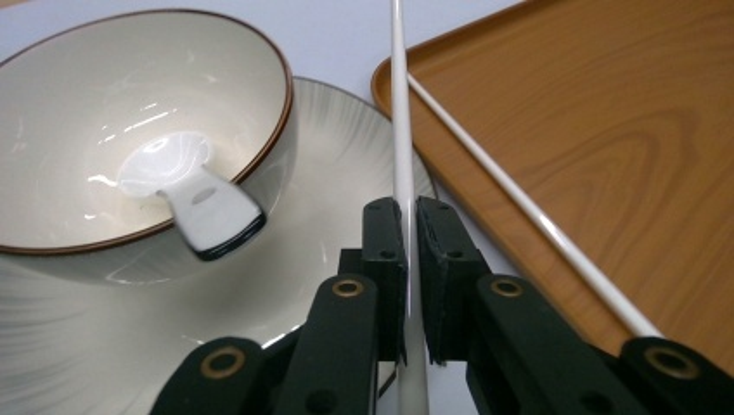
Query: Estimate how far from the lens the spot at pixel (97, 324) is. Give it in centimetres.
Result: 15.1 cm.
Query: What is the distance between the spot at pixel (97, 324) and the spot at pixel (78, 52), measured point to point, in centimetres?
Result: 10.9 cm.
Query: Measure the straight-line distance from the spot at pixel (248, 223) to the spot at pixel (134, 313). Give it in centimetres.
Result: 11.1 cm.
